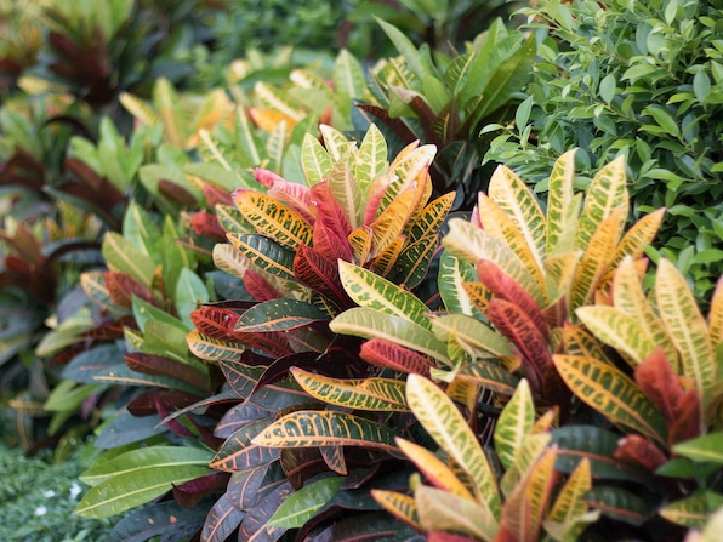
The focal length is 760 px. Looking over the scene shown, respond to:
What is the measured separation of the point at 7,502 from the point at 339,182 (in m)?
1.65

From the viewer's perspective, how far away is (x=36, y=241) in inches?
121

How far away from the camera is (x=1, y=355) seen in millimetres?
3108

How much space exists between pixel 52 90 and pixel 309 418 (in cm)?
294

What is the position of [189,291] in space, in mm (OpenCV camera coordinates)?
(-477, 57, 2112)

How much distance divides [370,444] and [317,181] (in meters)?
0.60

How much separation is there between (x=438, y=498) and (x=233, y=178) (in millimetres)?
1379

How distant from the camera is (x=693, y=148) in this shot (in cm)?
144

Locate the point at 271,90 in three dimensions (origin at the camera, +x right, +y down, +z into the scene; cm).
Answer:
(-30, -61, 255)

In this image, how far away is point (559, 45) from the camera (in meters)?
2.11

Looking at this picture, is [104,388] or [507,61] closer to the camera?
[507,61]

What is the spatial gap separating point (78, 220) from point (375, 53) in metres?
1.53

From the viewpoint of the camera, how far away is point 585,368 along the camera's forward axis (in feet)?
3.86

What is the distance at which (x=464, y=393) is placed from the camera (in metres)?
1.33

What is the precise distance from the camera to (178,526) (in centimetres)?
184

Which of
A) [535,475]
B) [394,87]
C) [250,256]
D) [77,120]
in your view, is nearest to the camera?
[535,475]

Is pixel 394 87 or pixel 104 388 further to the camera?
pixel 104 388

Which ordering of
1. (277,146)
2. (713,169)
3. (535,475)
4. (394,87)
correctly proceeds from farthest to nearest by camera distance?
(277,146), (394,87), (713,169), (535,475)

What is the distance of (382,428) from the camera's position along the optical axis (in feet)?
4.90

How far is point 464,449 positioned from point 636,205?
0.65m

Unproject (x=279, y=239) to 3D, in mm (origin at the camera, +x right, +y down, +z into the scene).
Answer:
(-172, -66, 1595)

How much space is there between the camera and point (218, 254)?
1789 millimetres

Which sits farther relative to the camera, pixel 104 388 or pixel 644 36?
pixel 104 388
